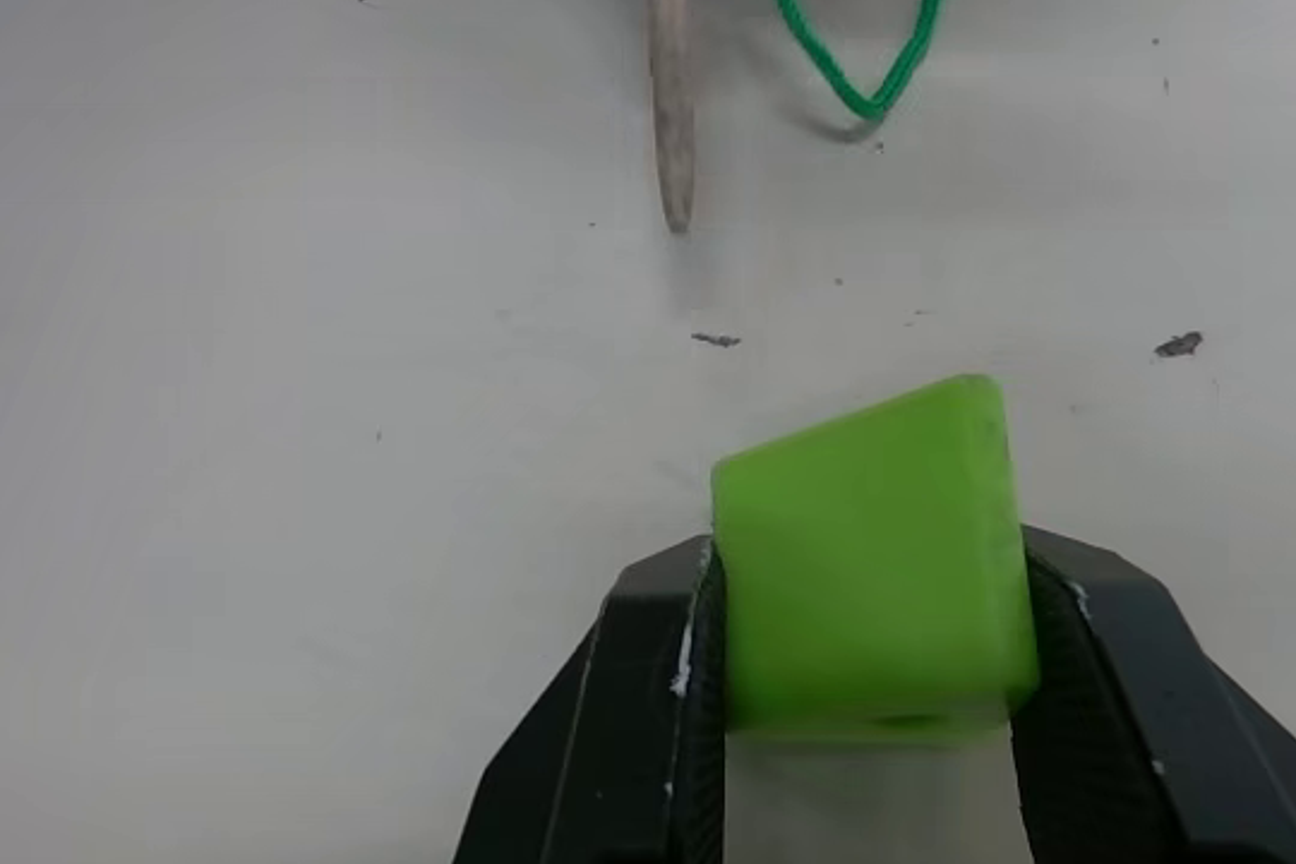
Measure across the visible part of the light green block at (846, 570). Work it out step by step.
True size ≈ 2.7 cm
Edge pixels: (727, 586), (1020, 548)
Apparent size = √((1020 - 727)² + (586 - 548)²) = 295 px
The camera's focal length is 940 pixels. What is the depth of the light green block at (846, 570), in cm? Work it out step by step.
Depth = focal length · true size / apparent size = 940 · 2.7 / 295 = 8.6 cm
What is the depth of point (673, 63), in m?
0.109
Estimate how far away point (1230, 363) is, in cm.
11.7
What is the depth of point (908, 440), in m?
0.084
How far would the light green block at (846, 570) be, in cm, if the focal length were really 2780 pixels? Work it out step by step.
Depth = focal length · true size / apparent size = 2780 · 2.7 / 295 = 25.4 cm
